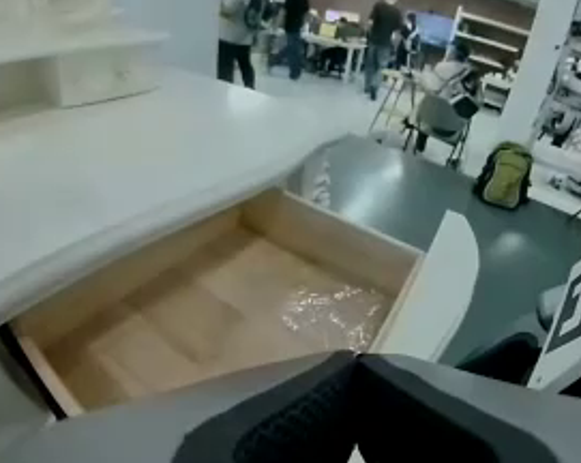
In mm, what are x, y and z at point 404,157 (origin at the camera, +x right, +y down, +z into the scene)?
(907, -593, 2434)

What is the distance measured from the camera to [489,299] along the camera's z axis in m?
1.254

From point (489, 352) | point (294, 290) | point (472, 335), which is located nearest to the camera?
point (489, 352)

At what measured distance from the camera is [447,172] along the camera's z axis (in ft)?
7.516

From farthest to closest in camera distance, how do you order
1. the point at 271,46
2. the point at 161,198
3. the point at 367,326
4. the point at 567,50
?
the point at 271,46 > the point at 567,50 > the point at 367,326 > the point at 161,198

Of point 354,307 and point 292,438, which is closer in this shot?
point 292,438

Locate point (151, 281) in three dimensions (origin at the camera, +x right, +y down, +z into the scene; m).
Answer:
(-0.162, 0.060, 0.373)

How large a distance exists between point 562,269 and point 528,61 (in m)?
1.396

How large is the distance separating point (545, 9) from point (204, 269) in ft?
7.909

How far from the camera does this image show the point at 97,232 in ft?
0.739

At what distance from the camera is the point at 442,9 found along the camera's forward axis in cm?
422.2

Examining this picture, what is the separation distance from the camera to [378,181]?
2061 millimetres

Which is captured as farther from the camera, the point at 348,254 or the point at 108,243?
the point at 348,254

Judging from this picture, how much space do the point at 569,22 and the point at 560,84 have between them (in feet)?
1.610

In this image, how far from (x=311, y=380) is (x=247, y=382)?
0.059 feet

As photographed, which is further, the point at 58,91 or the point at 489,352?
the point at 58,91

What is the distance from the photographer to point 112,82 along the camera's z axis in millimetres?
432

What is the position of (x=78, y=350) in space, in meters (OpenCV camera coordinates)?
(-0.208, 0.118, 0.293)

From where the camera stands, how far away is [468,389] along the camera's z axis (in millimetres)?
77

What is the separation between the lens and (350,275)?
0.403 metres

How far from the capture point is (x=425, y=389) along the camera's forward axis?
0.261 feet

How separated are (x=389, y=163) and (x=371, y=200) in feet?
1.985

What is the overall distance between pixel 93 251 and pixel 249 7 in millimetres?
3847
